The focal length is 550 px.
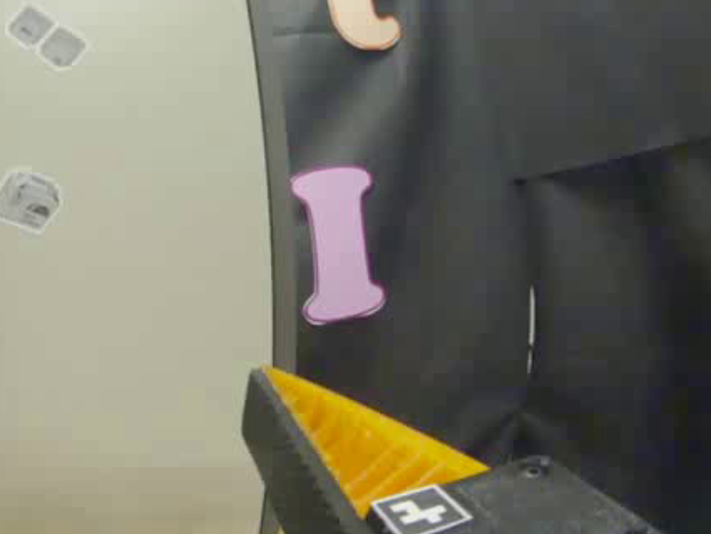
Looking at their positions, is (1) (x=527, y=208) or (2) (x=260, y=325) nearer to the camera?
(2) (x=260, y=325)

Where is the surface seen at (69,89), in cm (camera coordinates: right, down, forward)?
(-17.6, -12.7, 28.4)

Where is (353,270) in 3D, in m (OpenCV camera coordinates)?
(-0.002, 0.004, 0.585)

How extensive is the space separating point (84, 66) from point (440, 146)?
1.435 ft

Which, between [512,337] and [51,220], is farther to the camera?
[512,337]

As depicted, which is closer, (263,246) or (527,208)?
(263,246)

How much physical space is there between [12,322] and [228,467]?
19.3 centimetres

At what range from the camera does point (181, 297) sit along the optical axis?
329mm

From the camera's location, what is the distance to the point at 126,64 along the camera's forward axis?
0.297m

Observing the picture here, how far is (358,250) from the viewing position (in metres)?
0.586

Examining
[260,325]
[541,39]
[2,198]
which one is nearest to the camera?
[2,198]

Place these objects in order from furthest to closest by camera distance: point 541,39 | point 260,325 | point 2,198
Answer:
point 541,39
point 260,325
point 2,198

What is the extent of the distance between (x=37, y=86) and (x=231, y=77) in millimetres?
130

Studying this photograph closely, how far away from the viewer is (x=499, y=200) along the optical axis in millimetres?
654

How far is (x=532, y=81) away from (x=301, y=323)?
0.413 metres

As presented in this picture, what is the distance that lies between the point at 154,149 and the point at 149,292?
0.340 feet

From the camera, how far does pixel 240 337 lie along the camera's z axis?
348 millimetres

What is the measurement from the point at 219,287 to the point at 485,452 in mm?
517

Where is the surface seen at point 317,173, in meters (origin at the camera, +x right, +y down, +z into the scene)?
(-0.040, -0.111, 0.564)

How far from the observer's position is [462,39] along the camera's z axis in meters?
0.642

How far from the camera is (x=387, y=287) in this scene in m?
0.606

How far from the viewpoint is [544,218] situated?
63.0 centimetres

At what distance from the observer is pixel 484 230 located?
64.8 cm
